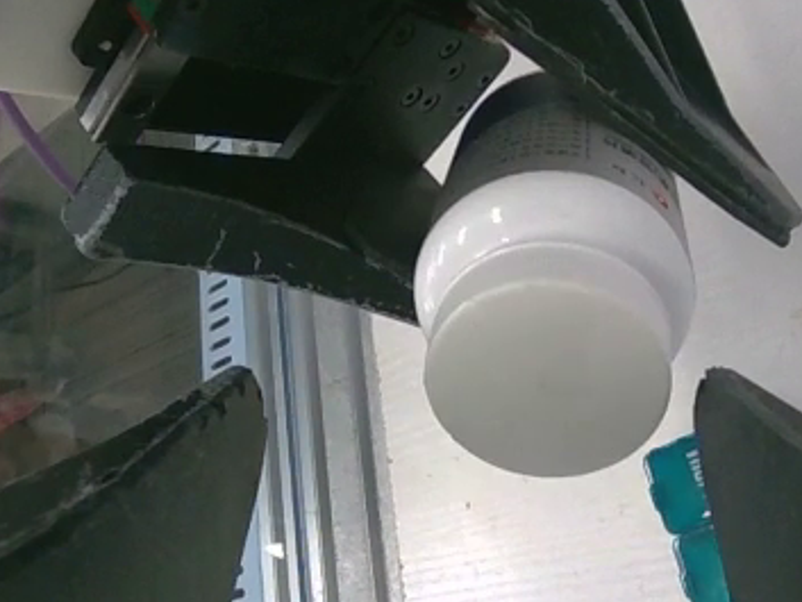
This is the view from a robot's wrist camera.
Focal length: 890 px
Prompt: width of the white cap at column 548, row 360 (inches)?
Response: Approximately 1.5 inches.

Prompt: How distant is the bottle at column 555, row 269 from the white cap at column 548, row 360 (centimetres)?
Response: Approximately 1.4 centimetres.

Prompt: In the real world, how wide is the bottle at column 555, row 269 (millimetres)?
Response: Around 47 millimetres across.

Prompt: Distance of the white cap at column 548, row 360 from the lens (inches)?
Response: The white cap at column 548, row 360 sits about 5.4 inches away.

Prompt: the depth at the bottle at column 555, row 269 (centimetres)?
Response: About 13.3 centimetres from the camera.

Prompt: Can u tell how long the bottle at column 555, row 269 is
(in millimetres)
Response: 66 millimetres, roughly.

